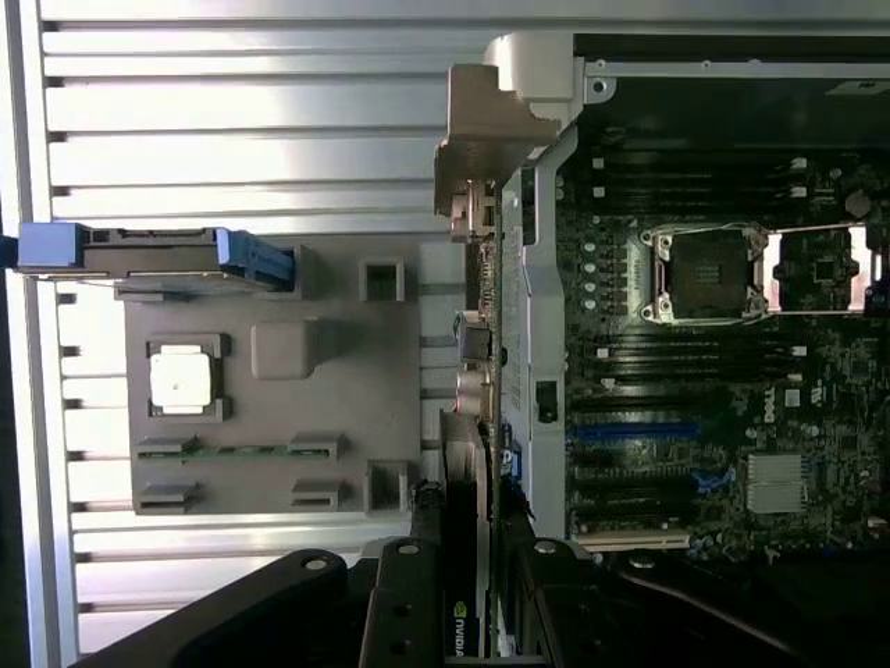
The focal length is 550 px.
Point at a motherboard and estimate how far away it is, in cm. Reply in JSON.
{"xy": [727, 383], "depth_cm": 40.7}
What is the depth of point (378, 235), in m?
0.41
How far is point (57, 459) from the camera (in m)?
0.41
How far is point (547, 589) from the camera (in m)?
0.09
